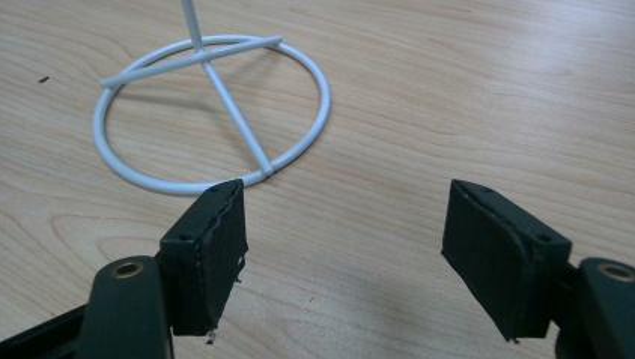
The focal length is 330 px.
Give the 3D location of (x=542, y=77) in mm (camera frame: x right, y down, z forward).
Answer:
(152, -69, 219)

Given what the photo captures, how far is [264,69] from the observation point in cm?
21.8

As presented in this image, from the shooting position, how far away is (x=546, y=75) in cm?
22.0

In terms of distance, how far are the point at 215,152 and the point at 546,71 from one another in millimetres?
225

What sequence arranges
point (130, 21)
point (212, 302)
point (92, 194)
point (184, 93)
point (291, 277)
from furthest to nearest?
point (130, 21) > point (184, 93) > point (92, 194) > point (291, 277) > point (212, 302)

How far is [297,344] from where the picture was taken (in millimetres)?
120

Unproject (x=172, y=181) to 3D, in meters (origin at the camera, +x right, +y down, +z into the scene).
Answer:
(-0.072, 0.001, 0.163)

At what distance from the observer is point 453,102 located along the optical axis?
202 mm

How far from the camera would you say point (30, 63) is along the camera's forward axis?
0.714ft

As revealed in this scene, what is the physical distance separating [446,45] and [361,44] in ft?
0.20

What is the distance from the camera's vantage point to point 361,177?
6.52 inches

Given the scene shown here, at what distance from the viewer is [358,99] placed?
201mm

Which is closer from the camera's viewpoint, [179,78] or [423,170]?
[423,170]

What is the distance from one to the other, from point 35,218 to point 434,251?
181 mm

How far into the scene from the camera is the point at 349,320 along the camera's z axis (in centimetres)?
12.5

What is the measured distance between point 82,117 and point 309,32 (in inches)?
6.36

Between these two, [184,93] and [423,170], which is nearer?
[423,170]

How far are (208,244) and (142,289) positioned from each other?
0.01 m

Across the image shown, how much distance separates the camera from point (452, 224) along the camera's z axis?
96 mm

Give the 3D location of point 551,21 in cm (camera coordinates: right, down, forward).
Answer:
(19.0, -12.8, 26.4)

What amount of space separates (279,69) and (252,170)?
86mm

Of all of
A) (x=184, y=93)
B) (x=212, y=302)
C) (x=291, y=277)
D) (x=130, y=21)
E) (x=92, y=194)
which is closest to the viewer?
(x=212, y=302)

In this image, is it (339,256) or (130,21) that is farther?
(130,21)
